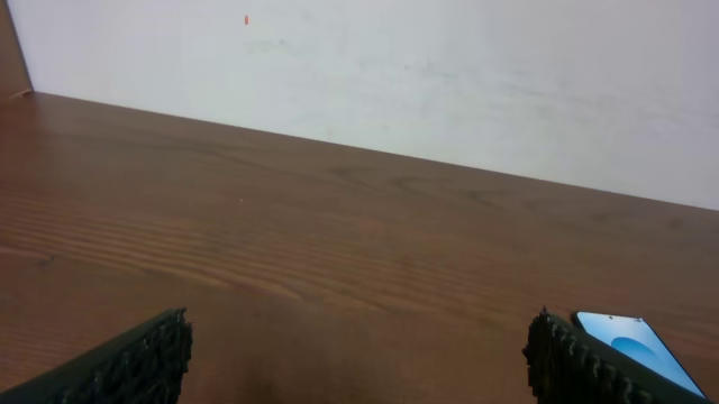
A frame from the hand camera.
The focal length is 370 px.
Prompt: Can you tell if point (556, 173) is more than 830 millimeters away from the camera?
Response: No.

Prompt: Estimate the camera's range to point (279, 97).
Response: About 592 millimeters from the camera.

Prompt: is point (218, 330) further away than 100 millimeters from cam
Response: Yes.

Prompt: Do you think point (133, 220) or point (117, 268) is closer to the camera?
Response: Point (117, 268) is in front.

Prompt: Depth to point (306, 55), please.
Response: Around 558 millimeters.

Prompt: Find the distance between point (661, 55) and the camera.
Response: 530 millimeters.

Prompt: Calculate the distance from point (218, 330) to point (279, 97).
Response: That's roughly 412 millimeters.

